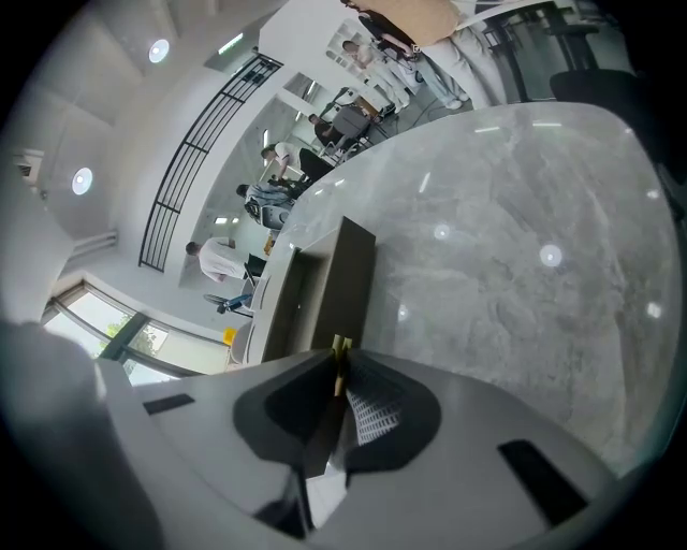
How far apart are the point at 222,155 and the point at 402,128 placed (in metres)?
3.557

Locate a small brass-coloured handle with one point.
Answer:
[339,349]

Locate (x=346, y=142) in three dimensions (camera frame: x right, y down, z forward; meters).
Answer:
(0.035, -2.530, 2.663)

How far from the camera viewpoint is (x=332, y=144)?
2.615 m

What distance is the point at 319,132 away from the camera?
2.532m

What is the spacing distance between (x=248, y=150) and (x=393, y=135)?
4039 mm

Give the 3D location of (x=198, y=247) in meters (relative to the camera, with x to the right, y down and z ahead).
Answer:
(-2.019, -0.327, 1.759)

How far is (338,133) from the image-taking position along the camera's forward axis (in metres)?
2.529

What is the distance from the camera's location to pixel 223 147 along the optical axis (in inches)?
97.41

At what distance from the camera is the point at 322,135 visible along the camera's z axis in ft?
8.363

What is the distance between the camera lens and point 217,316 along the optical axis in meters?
2.825

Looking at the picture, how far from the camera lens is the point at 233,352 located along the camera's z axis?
1.989ft

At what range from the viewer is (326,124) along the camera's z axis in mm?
2516
